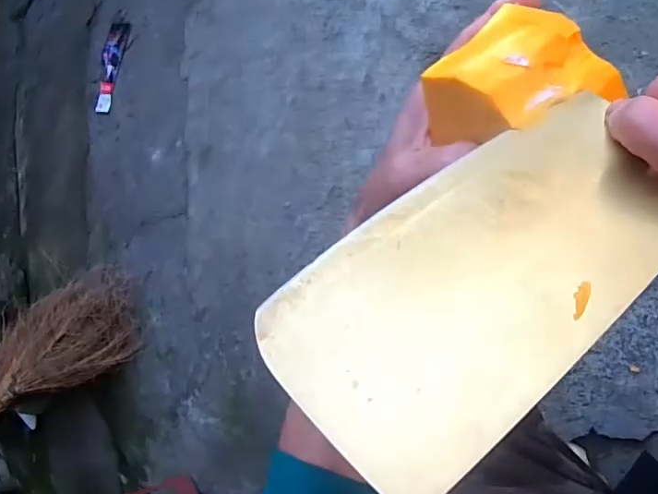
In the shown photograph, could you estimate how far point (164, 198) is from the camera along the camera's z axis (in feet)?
3.17

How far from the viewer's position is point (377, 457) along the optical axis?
0.477ft

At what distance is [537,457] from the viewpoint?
0.33m

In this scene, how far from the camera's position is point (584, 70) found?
22.6 cm

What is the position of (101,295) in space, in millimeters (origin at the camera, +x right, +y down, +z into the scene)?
(-413, 81, 951)

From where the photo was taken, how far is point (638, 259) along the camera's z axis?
0.551 ft

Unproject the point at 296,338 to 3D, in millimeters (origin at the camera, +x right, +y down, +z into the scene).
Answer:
(-11, 27, 171)

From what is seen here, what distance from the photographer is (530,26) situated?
228 millimetres

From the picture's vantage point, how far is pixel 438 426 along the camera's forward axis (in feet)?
0.48

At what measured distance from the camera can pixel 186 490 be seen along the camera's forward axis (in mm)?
950

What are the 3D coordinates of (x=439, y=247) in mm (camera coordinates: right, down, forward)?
(36, 0, 183)

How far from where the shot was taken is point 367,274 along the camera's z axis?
0.593ft
